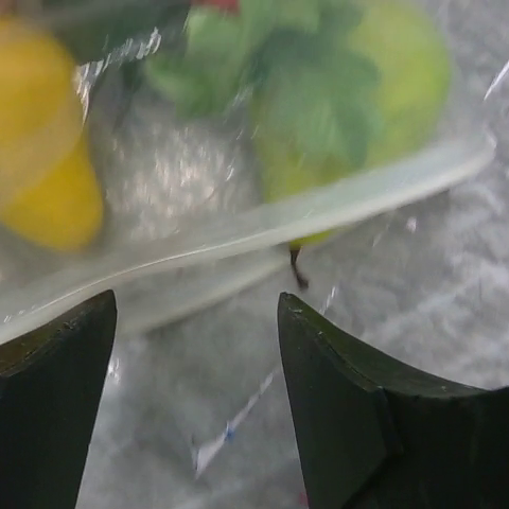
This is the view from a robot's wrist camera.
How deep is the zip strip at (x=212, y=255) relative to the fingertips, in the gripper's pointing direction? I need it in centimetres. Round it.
4 cm.
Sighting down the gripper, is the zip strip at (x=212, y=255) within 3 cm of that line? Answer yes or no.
Yes.
